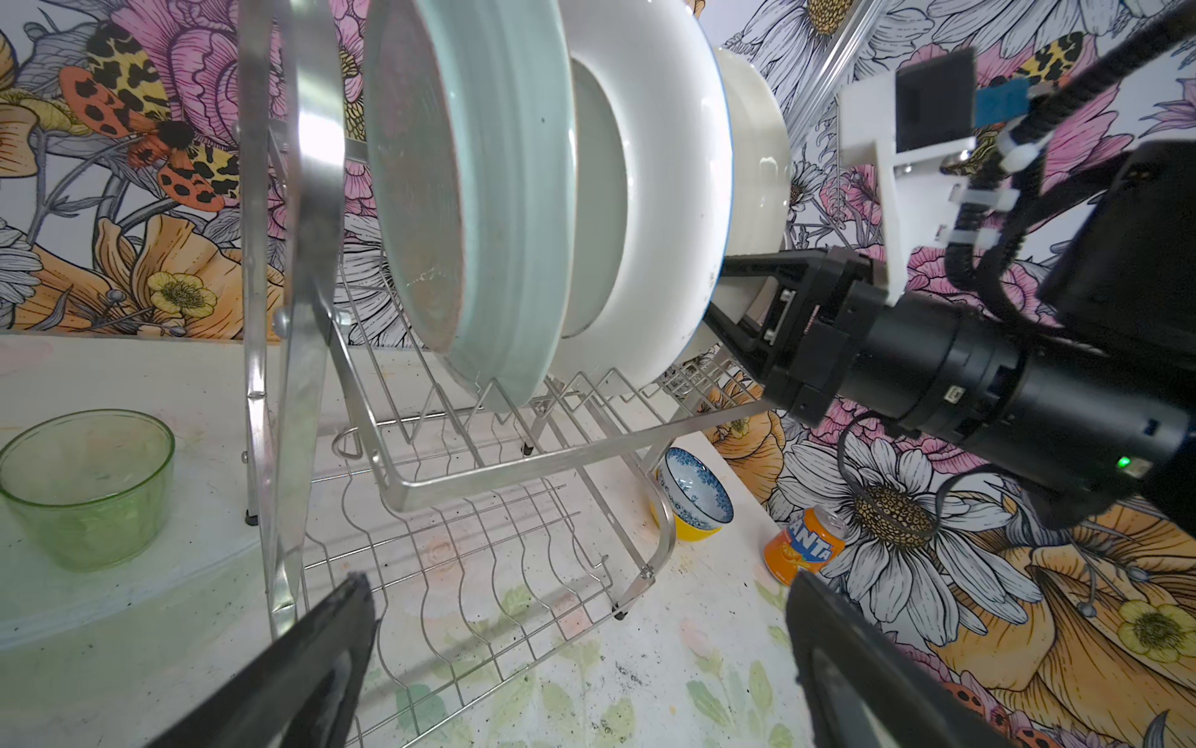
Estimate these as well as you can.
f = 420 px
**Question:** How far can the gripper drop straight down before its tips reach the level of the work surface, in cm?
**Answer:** 33.6 centimetres

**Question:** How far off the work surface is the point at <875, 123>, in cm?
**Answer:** 45.9 centimetres

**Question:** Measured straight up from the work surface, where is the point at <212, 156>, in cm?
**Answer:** 20.4 centimetres

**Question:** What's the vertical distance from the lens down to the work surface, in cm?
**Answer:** 42.1 centimetres

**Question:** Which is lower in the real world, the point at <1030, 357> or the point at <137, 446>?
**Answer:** the point at <137, 446>

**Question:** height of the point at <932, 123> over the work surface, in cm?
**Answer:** 46.7 centimetres

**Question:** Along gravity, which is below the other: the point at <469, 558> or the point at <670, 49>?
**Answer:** the point at <469, 558>

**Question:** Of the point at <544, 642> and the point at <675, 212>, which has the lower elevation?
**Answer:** the point at <544, 642>

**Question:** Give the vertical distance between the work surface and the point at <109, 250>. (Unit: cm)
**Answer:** 8.5 centimetres

